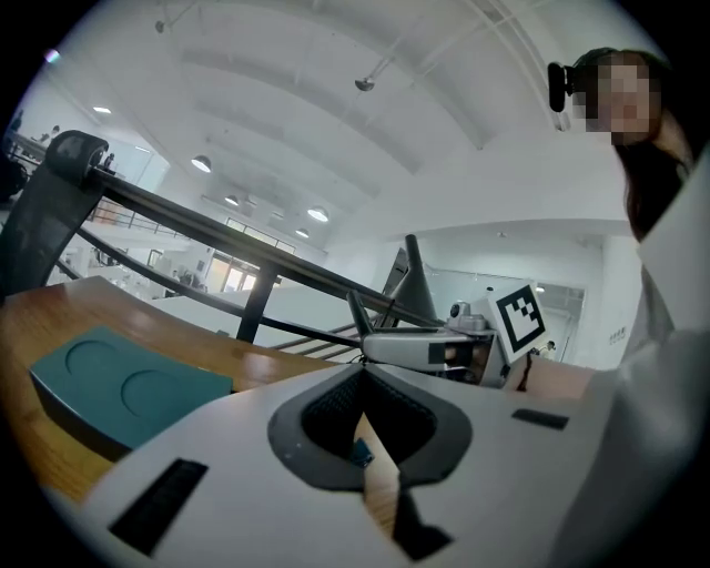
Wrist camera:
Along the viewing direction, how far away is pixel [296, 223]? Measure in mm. The distance between the lens and pixel [296, 223] is 6036 mm.
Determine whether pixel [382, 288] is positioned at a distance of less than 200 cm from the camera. No.
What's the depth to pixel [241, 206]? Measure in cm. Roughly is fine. From the lens, pixel [241, 206] is about 528 cm away.
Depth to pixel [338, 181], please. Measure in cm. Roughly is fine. Pixel [338, 181] lies at roughly 401 cm from the camera.
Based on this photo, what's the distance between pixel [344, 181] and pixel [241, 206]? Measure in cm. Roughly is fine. Pixel [344, 181] and pixel [241, 206] are 429 cm apart.
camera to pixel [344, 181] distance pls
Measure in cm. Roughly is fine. The camera sees pixel [344, 181] at a depth of 395 cm.
